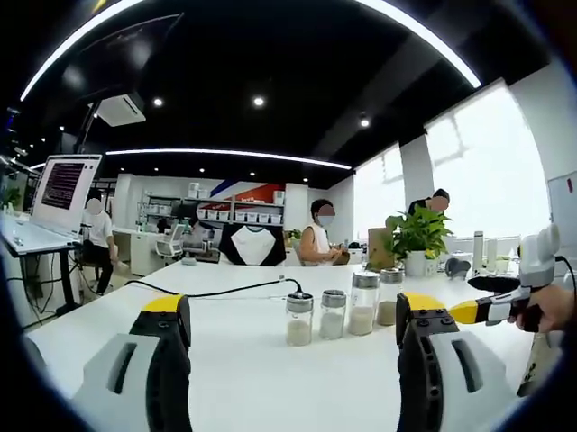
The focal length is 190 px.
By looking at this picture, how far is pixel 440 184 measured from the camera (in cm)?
202.5

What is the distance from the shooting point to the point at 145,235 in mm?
2430

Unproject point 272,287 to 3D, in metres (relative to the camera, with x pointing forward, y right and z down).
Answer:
(0.635, -0.079, 0.262)

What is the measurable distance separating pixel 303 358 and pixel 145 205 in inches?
226.54

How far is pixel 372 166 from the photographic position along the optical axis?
369.8 cm

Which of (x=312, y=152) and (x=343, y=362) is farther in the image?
(x=312, y=152)

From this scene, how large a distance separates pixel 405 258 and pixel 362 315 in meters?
0.68

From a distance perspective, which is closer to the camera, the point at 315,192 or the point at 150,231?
the point at 150,231

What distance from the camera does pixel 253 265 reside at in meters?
1.22

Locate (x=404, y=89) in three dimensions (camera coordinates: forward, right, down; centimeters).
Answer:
(176.5, 142.3, -162.0)

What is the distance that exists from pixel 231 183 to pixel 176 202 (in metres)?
2.18

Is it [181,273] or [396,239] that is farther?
[396,239]

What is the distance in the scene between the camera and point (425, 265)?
2.356 ft

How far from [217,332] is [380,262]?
86.3 centimetres

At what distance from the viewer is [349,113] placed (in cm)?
252.8

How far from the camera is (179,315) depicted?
80 millimetres

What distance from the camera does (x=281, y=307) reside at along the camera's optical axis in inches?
17.61
